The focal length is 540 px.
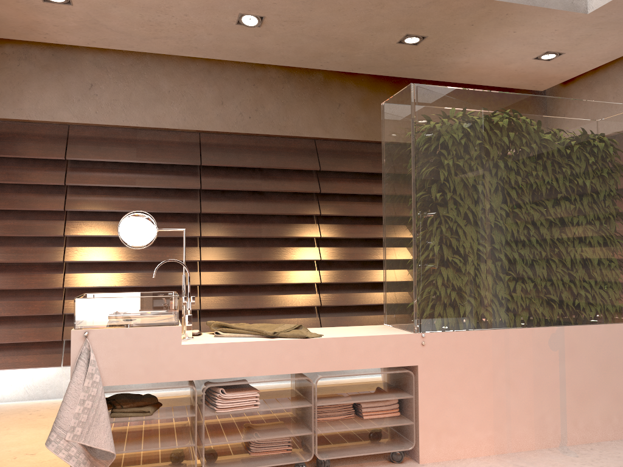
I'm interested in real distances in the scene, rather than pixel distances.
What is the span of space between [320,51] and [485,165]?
1.84 metres

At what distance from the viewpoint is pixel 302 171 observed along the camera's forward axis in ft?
15.0

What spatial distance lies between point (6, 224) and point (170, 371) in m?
2.39

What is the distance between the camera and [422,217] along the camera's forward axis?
259 cm

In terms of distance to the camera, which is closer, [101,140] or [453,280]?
[453,280]

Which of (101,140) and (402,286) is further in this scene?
(101,140)

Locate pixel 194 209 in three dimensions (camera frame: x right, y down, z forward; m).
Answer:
(-0.92, -0.19, 4.22)

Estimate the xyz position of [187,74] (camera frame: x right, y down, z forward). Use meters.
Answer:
(-1.00, -1.27, 4.32)

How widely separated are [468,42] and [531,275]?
1924mm

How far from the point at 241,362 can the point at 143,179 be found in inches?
90.1

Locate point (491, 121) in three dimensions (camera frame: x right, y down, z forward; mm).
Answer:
(906, -563, 2720)

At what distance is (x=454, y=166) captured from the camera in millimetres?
2651

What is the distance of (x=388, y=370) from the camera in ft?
8.38

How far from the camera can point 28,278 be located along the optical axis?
3892 millimetres

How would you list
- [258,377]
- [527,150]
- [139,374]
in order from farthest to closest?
[527,150], [258,377], [139,374]

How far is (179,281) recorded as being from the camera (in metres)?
4.17

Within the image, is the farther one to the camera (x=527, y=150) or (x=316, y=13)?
(x=316, y=13)

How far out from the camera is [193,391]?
7.83 feet

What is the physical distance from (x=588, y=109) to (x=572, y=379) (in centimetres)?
143

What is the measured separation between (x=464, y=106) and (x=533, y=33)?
4.81 feet

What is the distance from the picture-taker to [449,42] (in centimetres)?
385

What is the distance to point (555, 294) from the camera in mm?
2779

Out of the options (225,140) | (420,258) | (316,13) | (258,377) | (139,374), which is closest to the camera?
(139,374)
